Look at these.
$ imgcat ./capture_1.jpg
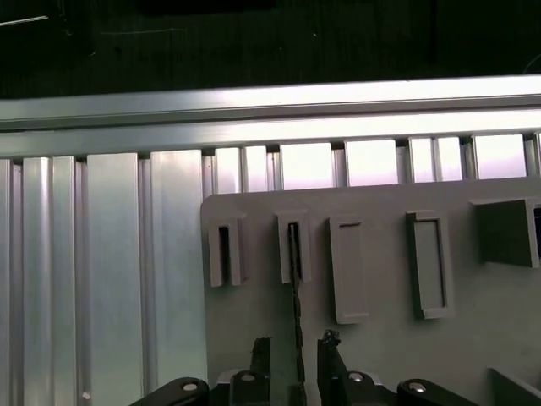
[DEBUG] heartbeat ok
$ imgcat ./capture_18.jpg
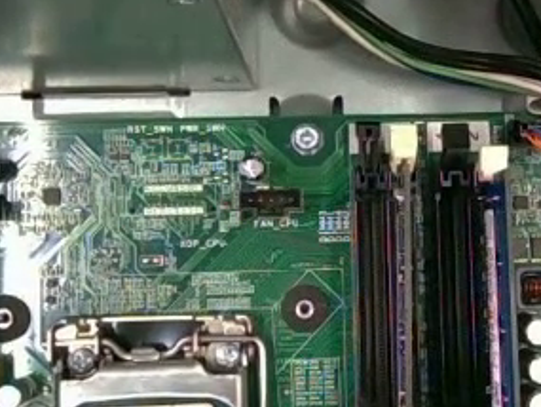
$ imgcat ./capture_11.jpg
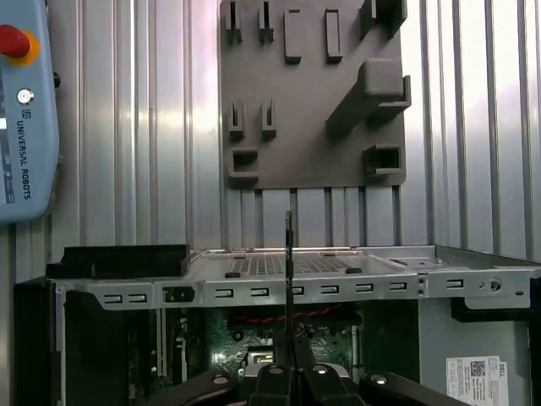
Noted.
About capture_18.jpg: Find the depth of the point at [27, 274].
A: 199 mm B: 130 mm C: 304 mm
A
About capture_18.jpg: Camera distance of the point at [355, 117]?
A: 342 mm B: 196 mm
B
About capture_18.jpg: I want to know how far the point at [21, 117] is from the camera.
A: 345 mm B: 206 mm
B
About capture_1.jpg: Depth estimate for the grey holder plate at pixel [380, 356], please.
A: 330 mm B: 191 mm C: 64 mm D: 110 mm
B
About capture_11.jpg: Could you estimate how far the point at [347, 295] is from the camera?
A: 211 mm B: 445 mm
A
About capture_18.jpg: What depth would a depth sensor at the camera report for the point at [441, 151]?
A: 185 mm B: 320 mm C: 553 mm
A
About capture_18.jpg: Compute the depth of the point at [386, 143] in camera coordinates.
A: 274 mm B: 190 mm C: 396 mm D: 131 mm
B
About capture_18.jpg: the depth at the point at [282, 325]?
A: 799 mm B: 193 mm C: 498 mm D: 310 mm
B
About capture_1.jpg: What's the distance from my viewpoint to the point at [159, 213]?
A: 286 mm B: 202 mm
B
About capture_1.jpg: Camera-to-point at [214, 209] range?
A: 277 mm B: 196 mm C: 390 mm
B
